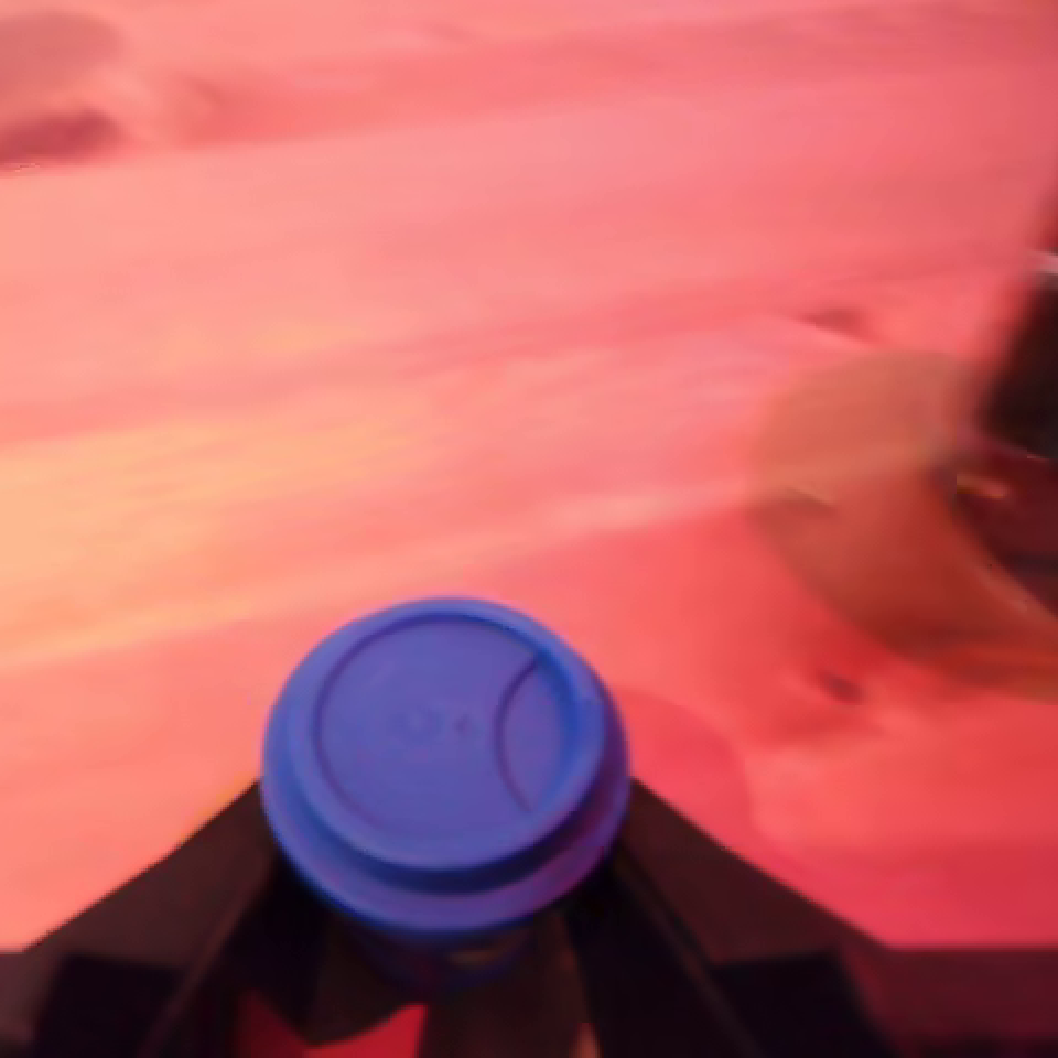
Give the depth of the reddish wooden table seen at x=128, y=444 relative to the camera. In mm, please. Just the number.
176

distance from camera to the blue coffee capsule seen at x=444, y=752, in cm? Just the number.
9.0

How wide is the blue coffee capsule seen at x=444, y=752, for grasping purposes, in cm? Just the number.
3.1

